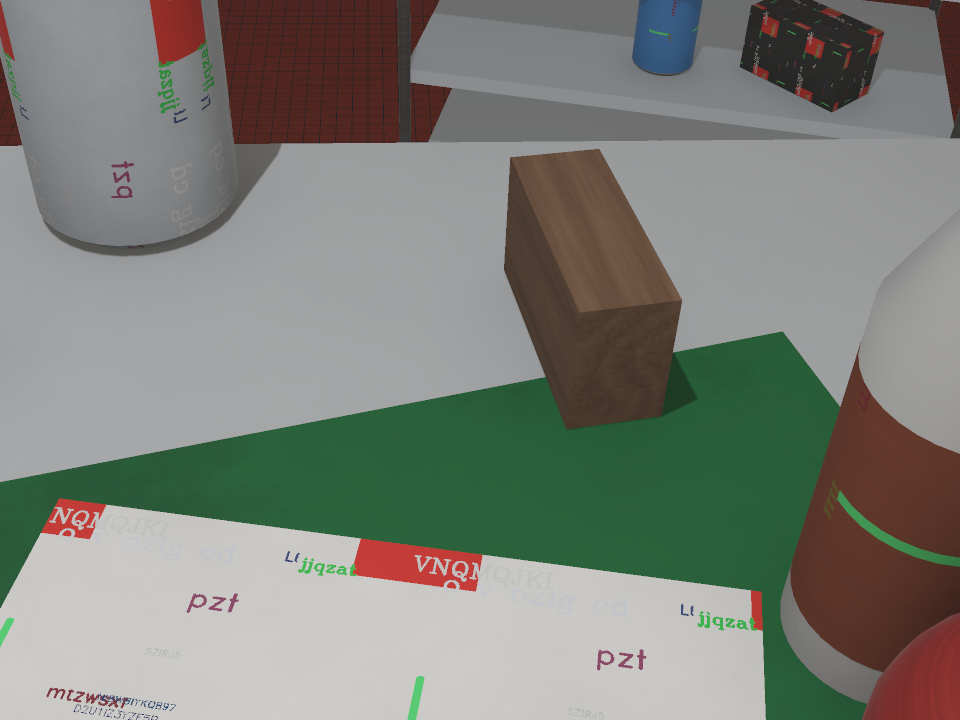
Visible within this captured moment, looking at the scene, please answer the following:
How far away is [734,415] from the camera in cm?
40.8

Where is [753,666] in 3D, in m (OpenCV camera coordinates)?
(0.074, 0.083, 0.335)

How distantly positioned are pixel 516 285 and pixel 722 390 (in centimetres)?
8.3

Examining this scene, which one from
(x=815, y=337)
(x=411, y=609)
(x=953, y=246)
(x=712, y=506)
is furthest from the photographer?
(x=815, y=337)

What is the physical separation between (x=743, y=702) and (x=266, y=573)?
137mm

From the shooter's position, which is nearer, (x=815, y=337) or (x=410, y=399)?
(x=410, y=399)

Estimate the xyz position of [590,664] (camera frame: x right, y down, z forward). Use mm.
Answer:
(30, 82, 333)

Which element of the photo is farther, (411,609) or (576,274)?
(576,274)

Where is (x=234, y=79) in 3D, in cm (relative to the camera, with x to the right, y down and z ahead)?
(-39.1, -44.7, 196.3)

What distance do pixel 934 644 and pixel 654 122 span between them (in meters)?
1.354

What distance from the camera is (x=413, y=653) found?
13.16 inches

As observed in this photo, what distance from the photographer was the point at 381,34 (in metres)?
2.093

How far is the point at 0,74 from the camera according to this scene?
1.951 m

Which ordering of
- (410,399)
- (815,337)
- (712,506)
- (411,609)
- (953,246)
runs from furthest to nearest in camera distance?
1. (815,337)
2. (410,399)
3. (712,506)
4. (411,609)
5. (953,246)

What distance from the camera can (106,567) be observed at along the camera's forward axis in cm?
35.3

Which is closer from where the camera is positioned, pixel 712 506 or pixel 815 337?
pixel 712 506

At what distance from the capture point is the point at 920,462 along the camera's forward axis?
10.71 inches

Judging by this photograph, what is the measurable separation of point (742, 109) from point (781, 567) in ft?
3.257

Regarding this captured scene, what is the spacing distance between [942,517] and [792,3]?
113.2cm

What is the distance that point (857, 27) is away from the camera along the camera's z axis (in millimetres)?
1270

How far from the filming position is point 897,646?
0.309 metres

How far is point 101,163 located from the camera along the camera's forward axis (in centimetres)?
43.5

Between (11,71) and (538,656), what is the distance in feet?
0.881
